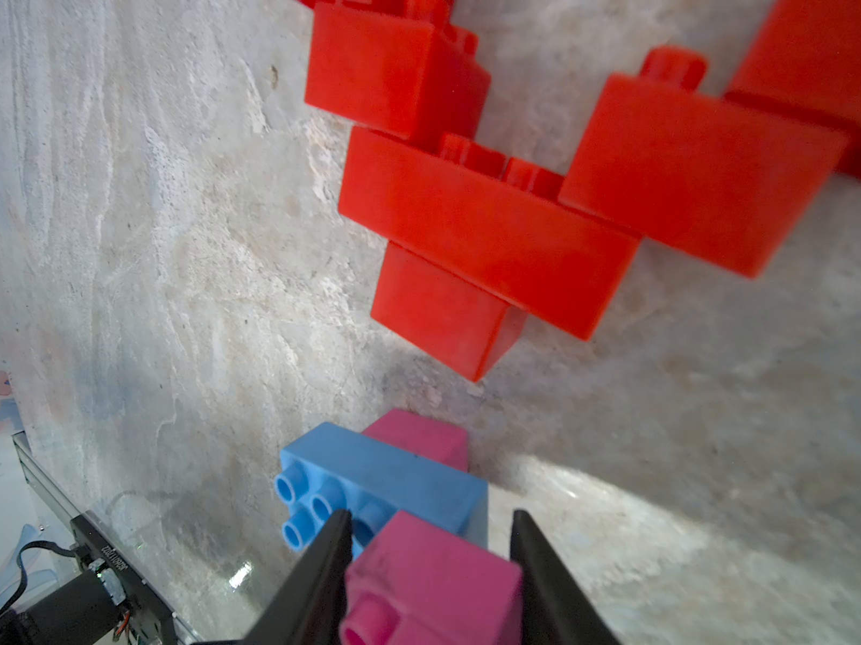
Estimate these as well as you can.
Relative to my gripper, is the blue brick at (343, 471) on the left or the right?
A) left
B) right
Answer:
A) left
Which way and how far, horizontally and vertically, to line the fingers up with the red lego at (698, 171)?
A) right by 0.038 meters, down by 0.083 meters
B) left by 0.038 meters, down by 0.083 meters
C) left by 0.038 meters, up by 0.083 meters
D) right by 0.038 meters, up by 0.083 meters
Answer:
D) right by 0.038 meters, up by 0.083 meters
If the hand keeps moving straight where it points, how far until the fingertips are level with the blue brick at (343, 471)?
A) 0.012 meters
B) 0.023 meters
Answer:
A) 0.012 meters
how far is the hand from the pink brick at (432, 589) at the finger tips
A) 0.025 meters
B) 0.051 meters
Answer:
A) 0.025 meters
i need the depth for the red lego at (698, 171)
A) 0.037 meters
B) 0.054 meters
Answer:
B) 0.054 meters
